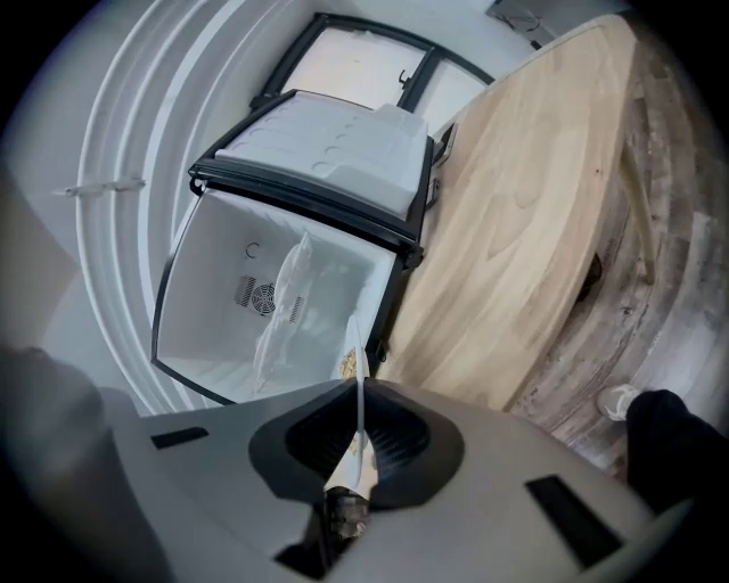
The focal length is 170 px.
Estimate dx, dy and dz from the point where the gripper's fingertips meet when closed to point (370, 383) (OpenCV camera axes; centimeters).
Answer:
(1.1, 0.0, -1.0)

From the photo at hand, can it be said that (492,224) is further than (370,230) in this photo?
No

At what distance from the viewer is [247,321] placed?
450 millimetres

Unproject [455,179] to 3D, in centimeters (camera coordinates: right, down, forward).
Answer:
(17.8, -22.5, 27.4)

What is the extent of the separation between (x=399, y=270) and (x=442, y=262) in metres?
0.093

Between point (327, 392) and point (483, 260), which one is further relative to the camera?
point (483, 260)

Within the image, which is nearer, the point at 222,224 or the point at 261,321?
the point at 222,224

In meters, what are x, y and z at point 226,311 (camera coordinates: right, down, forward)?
(-0.412, 0.050, 0.436)

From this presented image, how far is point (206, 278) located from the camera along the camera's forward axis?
33.9cm

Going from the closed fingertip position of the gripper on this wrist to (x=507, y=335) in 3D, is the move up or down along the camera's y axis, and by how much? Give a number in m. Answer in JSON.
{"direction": "up", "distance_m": 0.020}

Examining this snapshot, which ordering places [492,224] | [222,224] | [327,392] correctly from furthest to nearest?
[222,224], [492,224], [327,392]

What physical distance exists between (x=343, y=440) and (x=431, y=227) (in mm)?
358

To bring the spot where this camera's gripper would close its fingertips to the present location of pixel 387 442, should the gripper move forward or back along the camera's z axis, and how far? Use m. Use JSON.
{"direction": "back", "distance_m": 0.028}

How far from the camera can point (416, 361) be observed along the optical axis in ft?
0.732

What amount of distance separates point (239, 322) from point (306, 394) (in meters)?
0.498

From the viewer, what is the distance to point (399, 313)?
1.096 ft

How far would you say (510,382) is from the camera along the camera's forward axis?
9.5cm

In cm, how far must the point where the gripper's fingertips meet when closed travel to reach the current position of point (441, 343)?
12.8

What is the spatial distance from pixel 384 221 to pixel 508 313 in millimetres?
217

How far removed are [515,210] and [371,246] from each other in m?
0.228

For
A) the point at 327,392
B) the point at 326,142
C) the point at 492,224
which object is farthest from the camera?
the point at 326,142

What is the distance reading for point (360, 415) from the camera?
9.8cm

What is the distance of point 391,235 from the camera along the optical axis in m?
0.279

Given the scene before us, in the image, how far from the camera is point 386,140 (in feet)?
1.059

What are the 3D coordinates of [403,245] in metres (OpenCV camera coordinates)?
(0.071, -0.087, 0.291)

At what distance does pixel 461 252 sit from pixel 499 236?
5.9 cm

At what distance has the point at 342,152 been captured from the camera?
0.288 metres
